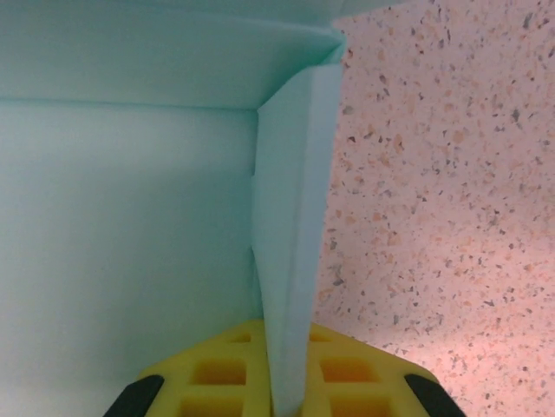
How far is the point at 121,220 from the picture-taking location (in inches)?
3.03

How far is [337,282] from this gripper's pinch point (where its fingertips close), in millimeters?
23

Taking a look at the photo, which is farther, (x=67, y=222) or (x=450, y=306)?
(x=450, y=306)

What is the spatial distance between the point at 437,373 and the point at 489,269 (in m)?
0.04

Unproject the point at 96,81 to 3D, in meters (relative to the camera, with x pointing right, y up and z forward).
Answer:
(-0.033, 0.024, 0.062)

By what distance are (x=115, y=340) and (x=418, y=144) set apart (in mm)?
101

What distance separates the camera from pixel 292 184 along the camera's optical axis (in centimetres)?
5.0

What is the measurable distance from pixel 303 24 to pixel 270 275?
40 millimetres

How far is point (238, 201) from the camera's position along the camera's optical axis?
0.278ft

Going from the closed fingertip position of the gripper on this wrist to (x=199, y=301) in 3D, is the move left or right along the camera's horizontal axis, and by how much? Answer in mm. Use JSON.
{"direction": "left", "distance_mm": 21}

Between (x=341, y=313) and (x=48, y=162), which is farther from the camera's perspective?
(x=341, y=313)

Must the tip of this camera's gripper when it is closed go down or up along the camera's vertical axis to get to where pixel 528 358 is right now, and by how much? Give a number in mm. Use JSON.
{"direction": "down", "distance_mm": 24}

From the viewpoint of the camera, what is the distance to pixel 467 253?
11.8 cm

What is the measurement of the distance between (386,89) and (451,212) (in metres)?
0.05

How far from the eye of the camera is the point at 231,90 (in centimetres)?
6.8

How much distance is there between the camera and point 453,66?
0.11m

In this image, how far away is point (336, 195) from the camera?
3.89 inches

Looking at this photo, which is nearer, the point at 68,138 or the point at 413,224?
the point at 68,138

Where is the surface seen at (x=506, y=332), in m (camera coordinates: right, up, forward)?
(0.088, -0.046, 0.130)

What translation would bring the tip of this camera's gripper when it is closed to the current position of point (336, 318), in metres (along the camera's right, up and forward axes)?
(0.016, 0.002, 0.010)

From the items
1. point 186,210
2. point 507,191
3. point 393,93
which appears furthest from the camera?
point 507,191

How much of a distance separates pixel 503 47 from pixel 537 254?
0.08 meters

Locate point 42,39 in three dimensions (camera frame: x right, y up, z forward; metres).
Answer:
(-0.034, 0.025, 0.048)

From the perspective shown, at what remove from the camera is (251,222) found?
86 millimetres

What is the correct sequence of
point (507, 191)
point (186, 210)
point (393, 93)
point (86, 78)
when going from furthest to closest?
1. point (507, 191)
2. point (393, 93)
3. point (186, 210)
4. point (86, 78)

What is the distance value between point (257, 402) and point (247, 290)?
0.115 ft

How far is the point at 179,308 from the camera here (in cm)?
8.4
